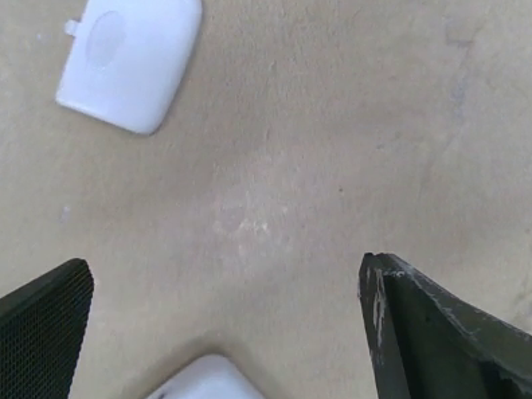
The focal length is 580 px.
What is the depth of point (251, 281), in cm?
22.0
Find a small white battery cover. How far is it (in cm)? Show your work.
Position in the image: (135, 32)
Edge pixels: (66, 24), (183, 71)
Span in the image = √((183 − 66)² + (71 − 24)²) = 126 px
True span ≈ 4.0 cm
Distance = focal length × true span ÷ span in the image = 580 × 4.0 ÷ 126 = 18.4 cm
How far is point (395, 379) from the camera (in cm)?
12.1
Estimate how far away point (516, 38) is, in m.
0.221
